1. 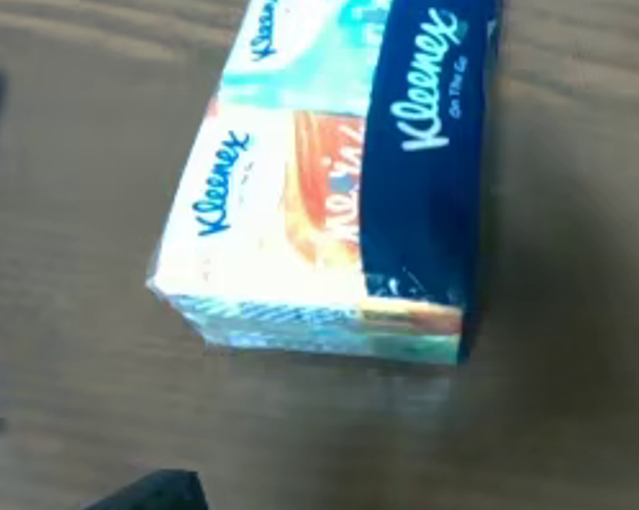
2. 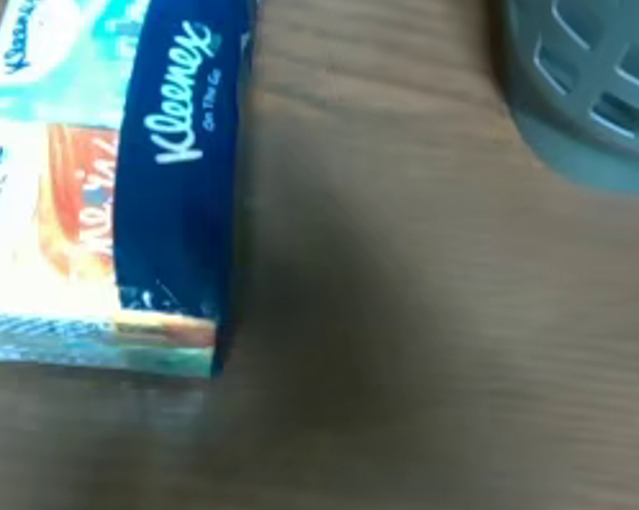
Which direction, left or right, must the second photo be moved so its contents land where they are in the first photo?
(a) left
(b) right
b
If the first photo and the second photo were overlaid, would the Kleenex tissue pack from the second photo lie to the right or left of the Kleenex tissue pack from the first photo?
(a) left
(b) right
a
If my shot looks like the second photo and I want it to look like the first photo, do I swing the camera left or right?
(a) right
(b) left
b
